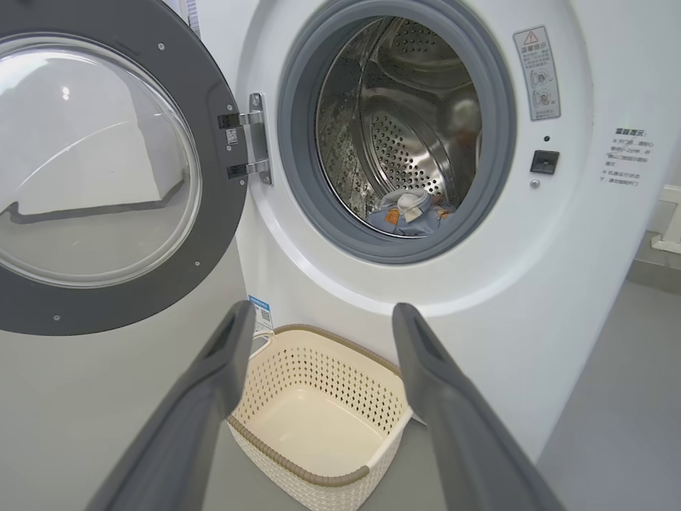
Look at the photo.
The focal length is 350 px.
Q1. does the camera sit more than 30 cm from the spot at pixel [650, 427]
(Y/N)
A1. Y

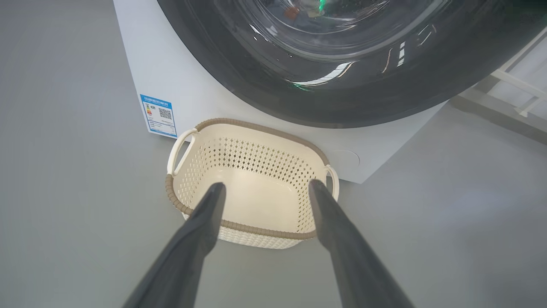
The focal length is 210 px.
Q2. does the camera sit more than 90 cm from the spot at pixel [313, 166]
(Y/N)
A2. N

